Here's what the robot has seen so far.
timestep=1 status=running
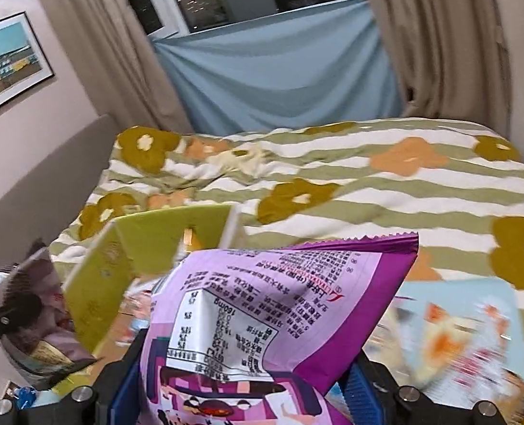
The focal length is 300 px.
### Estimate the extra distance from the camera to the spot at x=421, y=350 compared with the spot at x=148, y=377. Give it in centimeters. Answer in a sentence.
The gap is 18.1 centimeters.

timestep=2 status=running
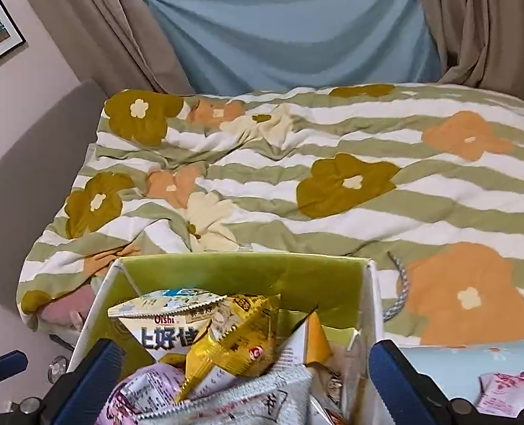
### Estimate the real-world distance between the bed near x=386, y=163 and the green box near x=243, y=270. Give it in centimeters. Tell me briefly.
Best guess: 60.0 centimeters.

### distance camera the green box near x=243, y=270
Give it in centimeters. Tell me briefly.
Somewhere near 25.9 centimeters.

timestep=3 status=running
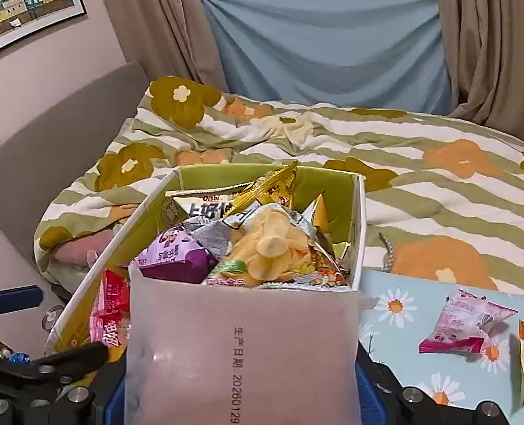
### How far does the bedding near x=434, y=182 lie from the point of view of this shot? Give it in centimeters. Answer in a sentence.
It's about 73.6 centimeters away.

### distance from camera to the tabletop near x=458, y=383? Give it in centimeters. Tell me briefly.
22.9 centimeters.

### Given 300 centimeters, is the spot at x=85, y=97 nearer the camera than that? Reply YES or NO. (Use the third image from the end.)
YES

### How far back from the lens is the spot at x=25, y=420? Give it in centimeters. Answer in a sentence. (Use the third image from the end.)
It's roughly 4.8 centimeters from the lens.

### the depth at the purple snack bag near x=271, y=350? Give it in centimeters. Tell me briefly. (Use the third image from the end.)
8.2 centimeters.

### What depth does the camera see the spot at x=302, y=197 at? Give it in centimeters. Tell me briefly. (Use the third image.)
Roughly 37.4 centimeters.

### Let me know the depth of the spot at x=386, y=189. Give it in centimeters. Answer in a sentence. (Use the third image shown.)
That's 73.0 centimeters.

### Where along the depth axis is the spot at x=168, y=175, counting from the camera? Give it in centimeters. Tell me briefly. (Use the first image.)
Looks like 123.0 centimeters.

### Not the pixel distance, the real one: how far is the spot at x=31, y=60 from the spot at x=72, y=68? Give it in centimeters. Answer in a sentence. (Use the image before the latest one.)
My estimate is 26.2 centimeters.

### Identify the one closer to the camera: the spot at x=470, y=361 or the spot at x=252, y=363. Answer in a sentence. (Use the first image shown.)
The spot at x=252, y=363 sits closer.

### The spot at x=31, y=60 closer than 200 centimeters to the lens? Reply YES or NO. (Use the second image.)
YES

